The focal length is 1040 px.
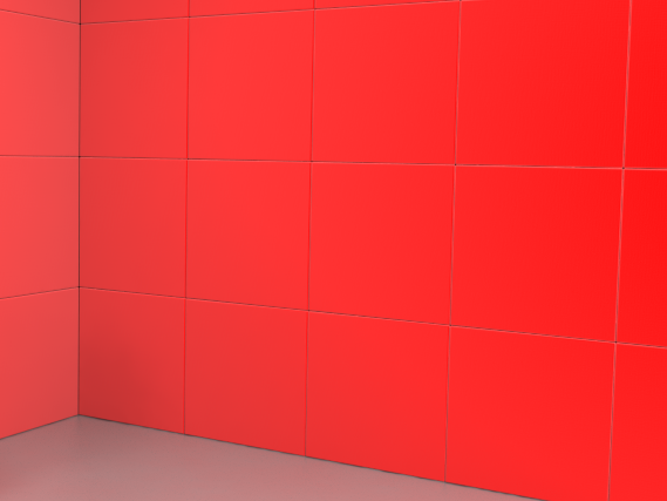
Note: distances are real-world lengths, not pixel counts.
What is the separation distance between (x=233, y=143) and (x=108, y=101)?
58cm

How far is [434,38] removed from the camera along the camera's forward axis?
3234mm

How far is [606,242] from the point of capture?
305 cm

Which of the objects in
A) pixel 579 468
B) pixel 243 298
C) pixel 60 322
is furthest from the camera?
pixel 60 322

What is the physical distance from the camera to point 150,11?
146 inches

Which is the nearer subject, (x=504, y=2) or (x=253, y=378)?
(x=504, y=2)

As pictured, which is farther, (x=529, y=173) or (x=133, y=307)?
(x=133, y=307)

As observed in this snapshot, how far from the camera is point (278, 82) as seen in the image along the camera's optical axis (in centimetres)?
349

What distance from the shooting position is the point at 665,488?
302 cm

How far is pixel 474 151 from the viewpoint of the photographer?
320cm

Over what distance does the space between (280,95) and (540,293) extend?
108 centimetres

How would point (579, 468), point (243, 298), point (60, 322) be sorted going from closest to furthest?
1. point (579, 468)
2. point (243, 298)
3. point (60, 322)

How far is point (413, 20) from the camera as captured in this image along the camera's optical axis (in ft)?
10.7

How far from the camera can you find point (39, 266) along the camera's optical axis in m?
3.74

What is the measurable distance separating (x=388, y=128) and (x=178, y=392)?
1.25 meters

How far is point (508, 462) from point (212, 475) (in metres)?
0.92

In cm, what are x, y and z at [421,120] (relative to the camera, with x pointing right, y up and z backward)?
(27, 41, -327)

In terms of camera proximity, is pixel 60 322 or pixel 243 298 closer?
pixel 243 298

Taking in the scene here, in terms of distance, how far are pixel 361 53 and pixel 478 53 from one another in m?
0.39

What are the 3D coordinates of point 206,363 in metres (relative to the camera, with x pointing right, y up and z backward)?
(-0.45, -0.40, -3.70)

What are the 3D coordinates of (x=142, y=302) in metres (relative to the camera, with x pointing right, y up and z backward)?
(-0.71, -0.19, -3.81)

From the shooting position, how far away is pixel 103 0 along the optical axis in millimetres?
3797

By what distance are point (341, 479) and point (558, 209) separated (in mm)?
1078
